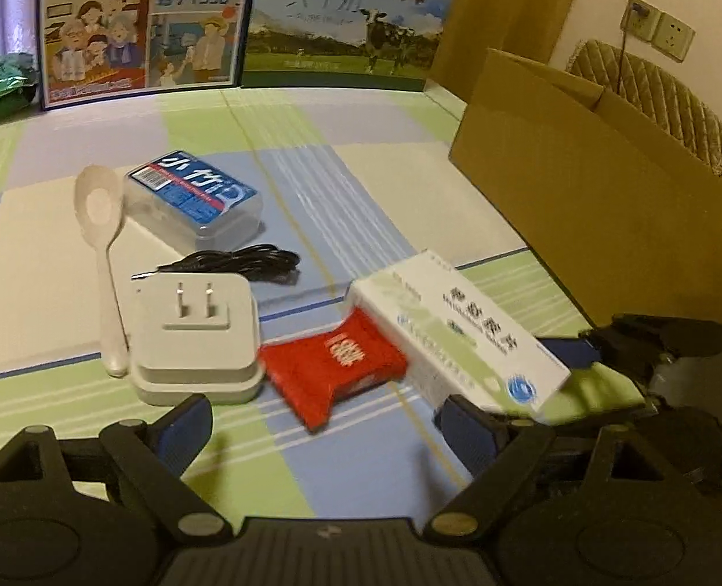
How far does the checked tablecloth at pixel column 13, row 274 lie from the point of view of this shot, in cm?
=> around 19.9cm
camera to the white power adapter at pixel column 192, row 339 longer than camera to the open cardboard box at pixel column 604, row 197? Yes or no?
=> no
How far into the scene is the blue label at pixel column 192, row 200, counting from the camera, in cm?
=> around 23.8cm
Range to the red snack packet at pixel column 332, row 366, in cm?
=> around 20.5cm
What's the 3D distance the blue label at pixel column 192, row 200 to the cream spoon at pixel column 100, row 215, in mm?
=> around 74mm
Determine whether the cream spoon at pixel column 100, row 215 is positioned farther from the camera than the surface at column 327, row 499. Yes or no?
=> yes
